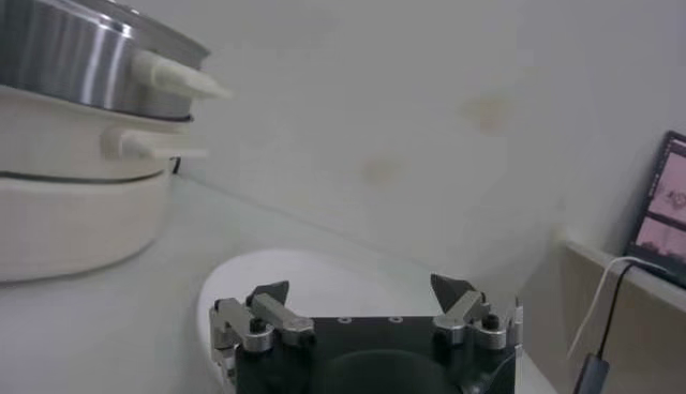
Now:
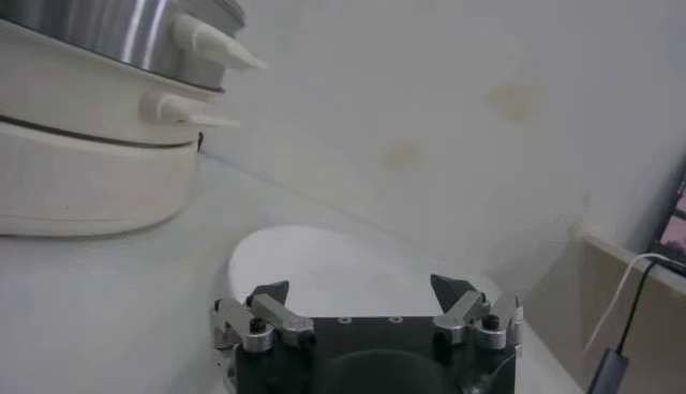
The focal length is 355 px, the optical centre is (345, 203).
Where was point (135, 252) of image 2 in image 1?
[105, 288]
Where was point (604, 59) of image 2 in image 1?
[570, 69]
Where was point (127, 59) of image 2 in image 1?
[86, 100]
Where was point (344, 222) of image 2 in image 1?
[326, 239]
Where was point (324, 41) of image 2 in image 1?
[297, 61]
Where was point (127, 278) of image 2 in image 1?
[94, 318]
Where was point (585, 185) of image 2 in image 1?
[561, 191]
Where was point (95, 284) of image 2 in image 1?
[61, 327]
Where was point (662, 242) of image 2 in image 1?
[638, 243]
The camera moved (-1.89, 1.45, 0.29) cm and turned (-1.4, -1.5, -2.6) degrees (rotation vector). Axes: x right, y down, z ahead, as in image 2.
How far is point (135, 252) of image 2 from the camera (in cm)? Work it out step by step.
Same point in image 1: (105, 288)
Lens distortion: small
Corrected for the turn = (105, 288) rotated by (1.4, 1.5, 2.6) degrees = (116, 267)
Parallax in x = 116 - 135 = -19 px
Pixels from centre = 116 - 345 = -229 px
Depth = (focal length * move right - pixels from centre * move ahead) / parallax = (355 * (-1.89) - (-229) * 0.29) / (-19) = (-670.95 - (-66.41)) / (-19) = -604.54 / (-19) = 31.8 cm
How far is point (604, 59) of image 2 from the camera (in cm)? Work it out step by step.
Same point in image 1: (570, 69)
Lens distortion: small
Corrected for the turn = (570, 69) rotated by (1.4, 1.5, 2.6) degrees = (592, 67)
Parallax in x = 592 - 604 = -12 px
Pixels from centre = 592 - 345 = 247 px
Depth = (focal length * move right - pixels from centre * move ahead) / parallax = (355 * (-1.89) - 247 * 0.29) / (-12) = (-670.95 - 71.63) / (-12) = -742.58 / (-12) = 61.9 cm
